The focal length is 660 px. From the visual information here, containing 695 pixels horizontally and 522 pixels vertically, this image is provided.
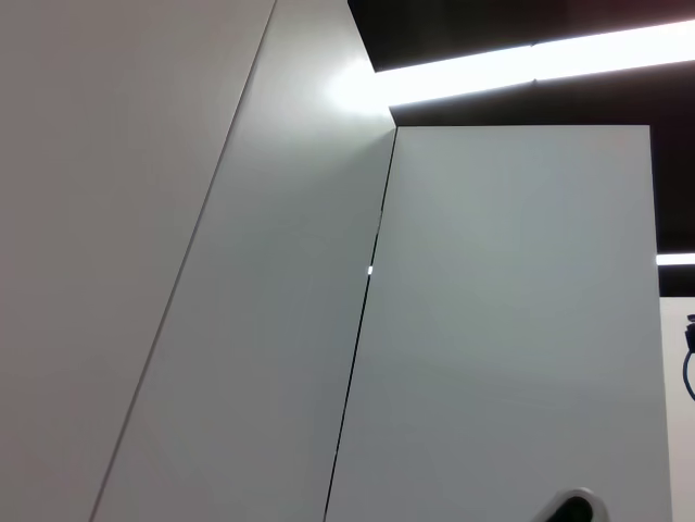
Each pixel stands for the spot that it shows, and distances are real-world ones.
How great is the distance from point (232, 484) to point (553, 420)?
0.411 meters

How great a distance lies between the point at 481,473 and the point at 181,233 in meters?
0.500

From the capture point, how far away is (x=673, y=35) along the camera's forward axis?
2.048 metres

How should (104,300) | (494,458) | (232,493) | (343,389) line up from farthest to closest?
(343,389) > (494,458) > (232,493) > (104,300)

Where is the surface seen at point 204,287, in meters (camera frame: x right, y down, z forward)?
(-0.120, 0.021, 0.588)

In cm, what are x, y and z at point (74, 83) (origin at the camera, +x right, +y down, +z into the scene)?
(-17.4, -11.9, 43.8)

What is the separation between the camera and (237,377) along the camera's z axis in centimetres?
64.7

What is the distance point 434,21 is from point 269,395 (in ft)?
7.357

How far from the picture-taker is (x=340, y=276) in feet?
3.002

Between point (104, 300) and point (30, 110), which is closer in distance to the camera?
point (30, 110)

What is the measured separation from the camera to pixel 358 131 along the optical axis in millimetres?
968

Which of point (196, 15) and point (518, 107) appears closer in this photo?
point (196, 15)

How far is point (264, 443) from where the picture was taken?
706 millimetres

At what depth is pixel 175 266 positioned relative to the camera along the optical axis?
1.794 ft

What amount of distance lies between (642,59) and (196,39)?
2004mm

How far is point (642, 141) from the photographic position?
38.36 inches

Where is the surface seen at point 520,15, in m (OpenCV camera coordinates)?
(0.664, -0.915, 2.458)

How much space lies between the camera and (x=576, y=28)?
2447 millimetres

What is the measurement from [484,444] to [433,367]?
0.415 feet

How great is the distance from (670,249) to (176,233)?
365.0cm

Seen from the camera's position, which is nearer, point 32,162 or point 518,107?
point 32,162

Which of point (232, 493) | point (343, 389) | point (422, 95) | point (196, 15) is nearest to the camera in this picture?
point (196, 15)

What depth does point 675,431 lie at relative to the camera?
1.814m
